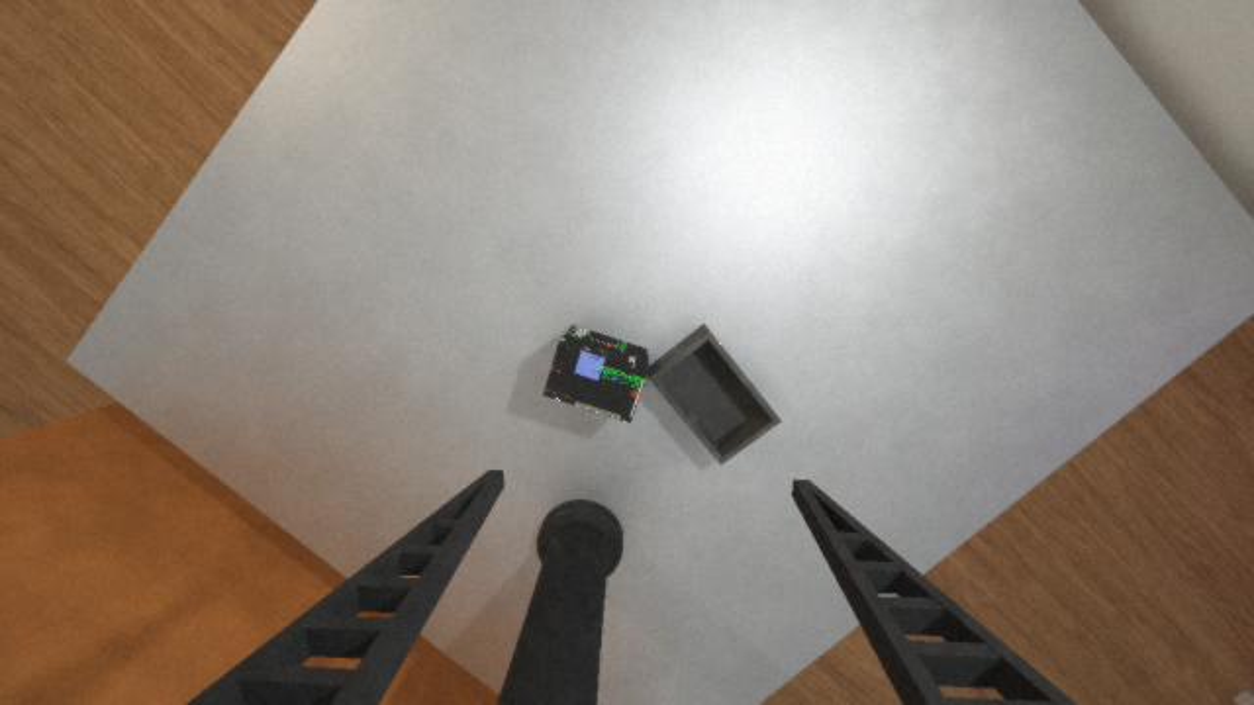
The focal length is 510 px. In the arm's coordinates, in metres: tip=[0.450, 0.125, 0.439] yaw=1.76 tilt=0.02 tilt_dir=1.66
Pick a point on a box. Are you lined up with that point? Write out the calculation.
Box: pixel (598, 373)
Where the gripper would land: (643, 304)
Error right in the picture ≈ -0.036 m
Error up in the picture ≈ -0.046 m
Picture right, in the arm's axes = (cos(yaw), sin(yaw)) = (cos(1.76), sin(1.76)) = (-0.188, 0.982)
Picture up, in the arm's axes = (-sin(yaw), cos(yaw)) = (-0.982, -0.188)
Move = error right × picture right + error up × picture up = -0.036 × (-0.188, 0.982) + (-0.046) × (-0.982, -0.188) = (0.052, -0.027) m
Goal = tip + move = (0.450, 0.125) + (0.052, -0.027) = (0.502, 0.098) m
Length of the move = √(0.052² + (-0.027)²) = 0.059 m
Lined up (within 0.02 m)? 0.059 ≥ 0.02, so no
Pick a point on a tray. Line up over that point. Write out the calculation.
Tray: pixel (712, 394)
Where the gripper would land: (643, 304)
Error right in the picture ≈ 0.069 m
Error up in the picture ≈ -0.088 m
Picture right, in the arm's axes = (cos(yaw), sin(yaw)) = (cos(1.76), sin(1.76)) = (-0.188, 0.982)
Picture up, in the arm's axes = (-sin(yaw), cos(yaw)) = (-0.982, -0.188)
Move = error right × picture right + error up × picture up = 0.069 × (-0.188, 0.982) + (-0.088) × (-0.982, -0.188) = (0.073, 0.084) m
Goal = tip + move = (0.450, 0.125) + (0.073, 0.084) = (0.523, 0.209) m
Length of the move = √(0.073² + 0.084²) = 0.111 m
Lined up already (within 0.02 m)? 0.111 ≥ 0.02, so no
